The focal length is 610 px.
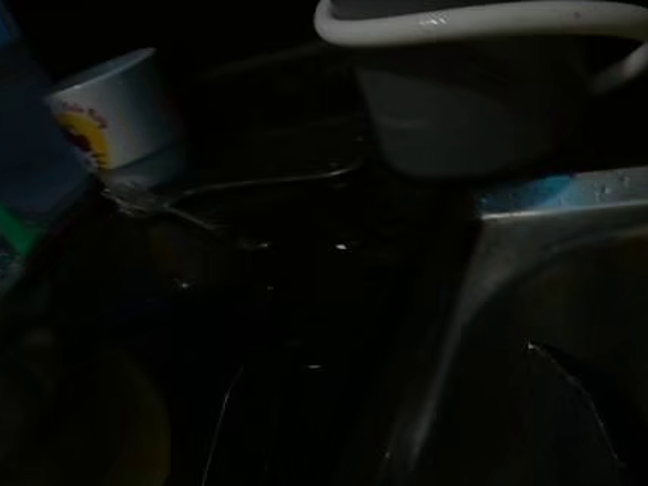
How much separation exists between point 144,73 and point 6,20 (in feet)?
0.352

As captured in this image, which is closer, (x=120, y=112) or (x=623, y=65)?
(x=623, y=65)

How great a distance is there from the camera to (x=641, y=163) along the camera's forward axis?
275mm

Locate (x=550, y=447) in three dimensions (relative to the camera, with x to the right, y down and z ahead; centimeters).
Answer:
(3.4, 3.0, 8.8)

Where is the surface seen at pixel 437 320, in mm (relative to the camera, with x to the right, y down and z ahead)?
(47, 32, 251)

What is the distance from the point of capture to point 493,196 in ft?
0.956

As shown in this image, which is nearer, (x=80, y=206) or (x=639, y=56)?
(x=639, y=56)

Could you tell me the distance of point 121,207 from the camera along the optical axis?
391mm

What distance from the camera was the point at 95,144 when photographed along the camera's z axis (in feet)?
1.368

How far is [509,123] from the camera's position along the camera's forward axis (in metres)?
0.279

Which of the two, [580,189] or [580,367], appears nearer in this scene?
[580,367]

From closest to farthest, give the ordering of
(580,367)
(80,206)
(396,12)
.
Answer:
(580,367)
(396,12)
(80,206)

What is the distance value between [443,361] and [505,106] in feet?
0.390

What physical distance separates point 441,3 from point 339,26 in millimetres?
49

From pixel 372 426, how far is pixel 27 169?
0.328 meters

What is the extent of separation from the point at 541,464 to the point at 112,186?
14.73 inches

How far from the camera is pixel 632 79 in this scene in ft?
0.996

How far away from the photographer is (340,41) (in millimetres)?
279

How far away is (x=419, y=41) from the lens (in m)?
0.254

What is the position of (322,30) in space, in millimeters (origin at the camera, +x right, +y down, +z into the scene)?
(0, -98, 286)

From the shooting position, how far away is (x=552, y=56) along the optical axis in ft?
0.874

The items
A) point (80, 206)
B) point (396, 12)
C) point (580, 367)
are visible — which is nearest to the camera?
point (580, 367)

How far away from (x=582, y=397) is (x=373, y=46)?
214 millimetres
